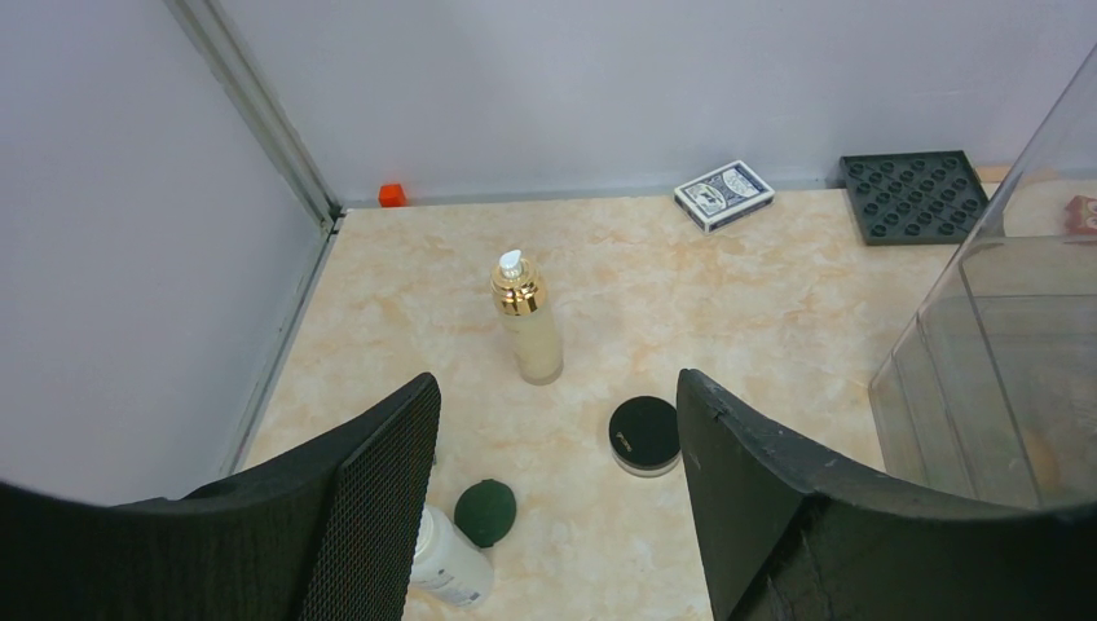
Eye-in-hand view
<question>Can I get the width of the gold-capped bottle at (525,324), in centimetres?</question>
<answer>roughly 3.9 cm</answer>
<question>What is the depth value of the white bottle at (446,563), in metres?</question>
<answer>roughly 0.334 m</answer>
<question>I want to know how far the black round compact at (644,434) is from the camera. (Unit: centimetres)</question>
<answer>roughly 45.5 cm</answer>
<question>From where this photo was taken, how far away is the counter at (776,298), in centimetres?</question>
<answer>roughly 54.8 cm</answer>
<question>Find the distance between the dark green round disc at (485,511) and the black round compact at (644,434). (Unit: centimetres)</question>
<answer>roughly 14.4 cm</answer>
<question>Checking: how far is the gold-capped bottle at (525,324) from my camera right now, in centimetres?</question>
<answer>roughly 44.6 cm</answer>
